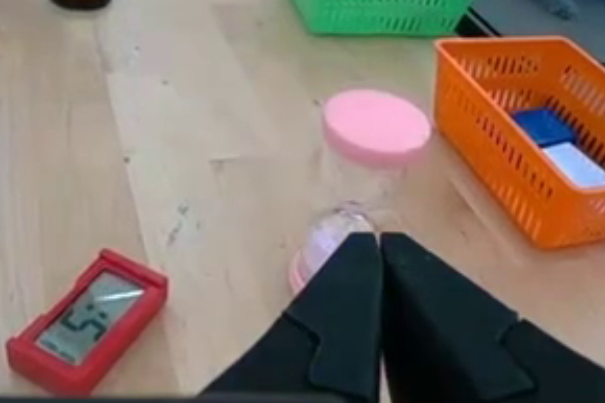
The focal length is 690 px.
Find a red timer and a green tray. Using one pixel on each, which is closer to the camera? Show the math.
Red timer: pixel (78, 339), depth ≈ 27.1 cm
Green tray: pixel (355, 1), depth ≈ 52.1 cm
Compare the depths: 27.1 < 52.1
Closer: red timer
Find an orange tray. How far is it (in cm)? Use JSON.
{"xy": [503, 76], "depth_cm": 46.9}
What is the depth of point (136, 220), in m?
0.346
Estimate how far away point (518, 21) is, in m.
2.507
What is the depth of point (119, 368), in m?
0.277
